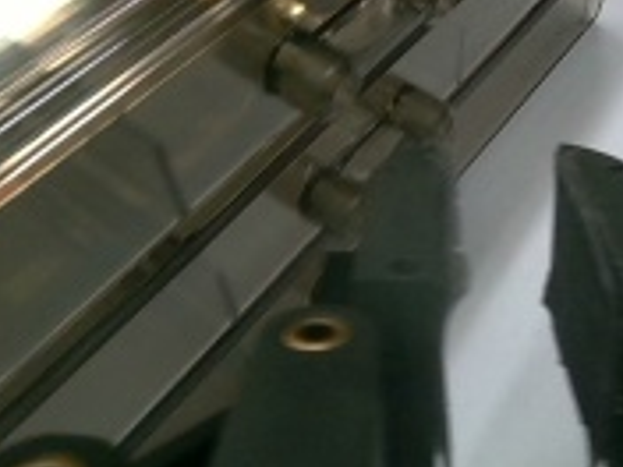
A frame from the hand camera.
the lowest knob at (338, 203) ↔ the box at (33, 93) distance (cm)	6.0
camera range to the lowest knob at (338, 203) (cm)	13.7
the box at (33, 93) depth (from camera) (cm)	8.9
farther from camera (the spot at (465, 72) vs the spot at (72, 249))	spot at (465, 72)
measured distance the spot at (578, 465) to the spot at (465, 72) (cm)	8.9
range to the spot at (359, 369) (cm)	6.7
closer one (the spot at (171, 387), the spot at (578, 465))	spot at (171, 387)
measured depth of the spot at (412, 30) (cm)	13.6
